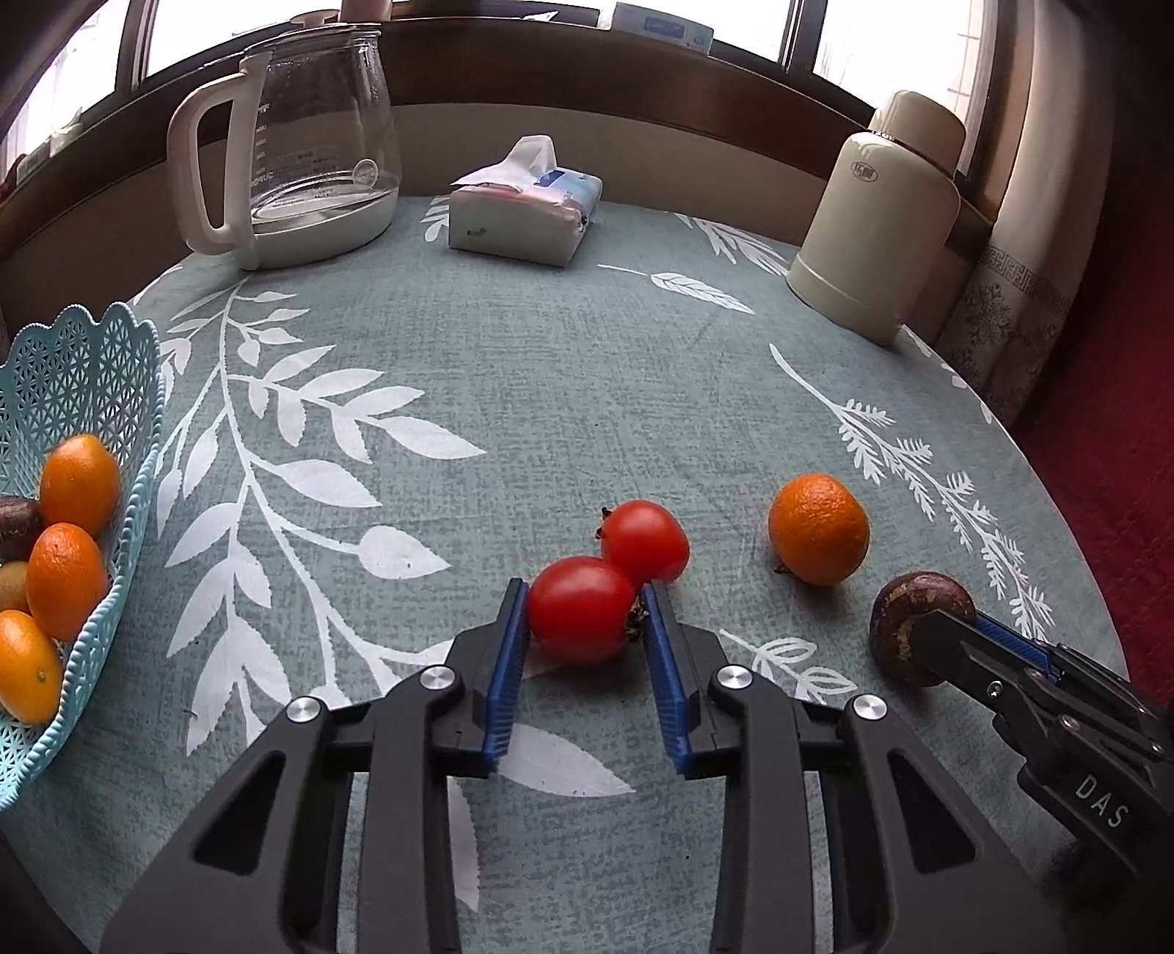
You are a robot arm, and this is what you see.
the tomato located at <580, 601> observed depth:
10.9cm.
the tomato located at <580, 601> grasp width:
2.5cm.
the kettle located at <312, 153> to the tomato located at <580, 601> dist:
35.2cm.
